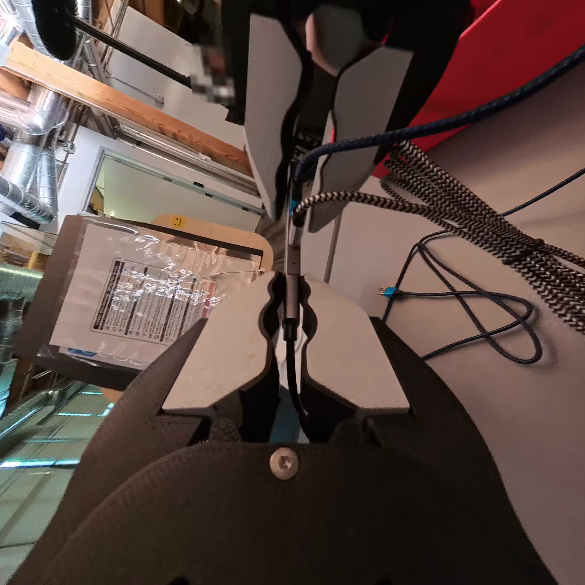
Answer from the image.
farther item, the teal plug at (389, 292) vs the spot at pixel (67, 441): the spot at pixel (67, 441)
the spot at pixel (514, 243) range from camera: 115 millimetres
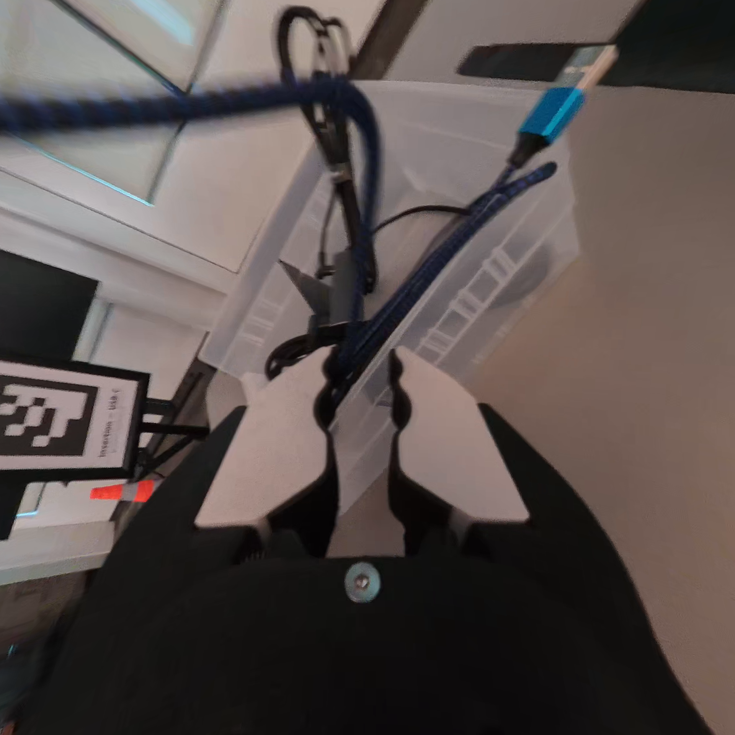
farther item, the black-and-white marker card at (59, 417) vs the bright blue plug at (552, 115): the black-and-white marker card
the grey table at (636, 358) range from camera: 157 millimetres
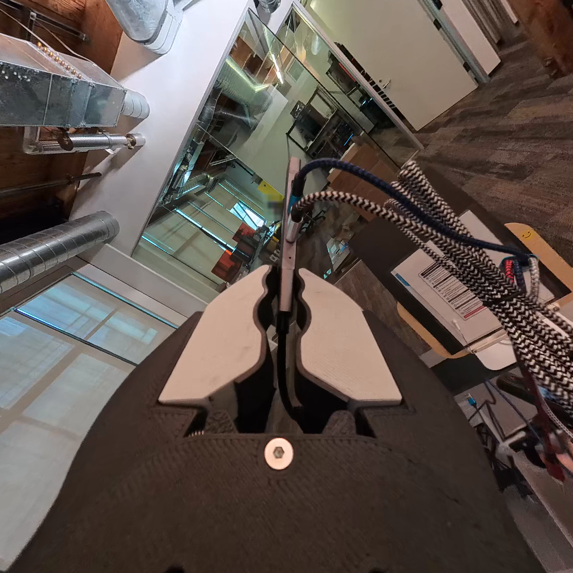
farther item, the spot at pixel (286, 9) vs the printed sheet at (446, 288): the spot at pixel (286, 9)
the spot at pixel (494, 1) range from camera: 3036 millimetres
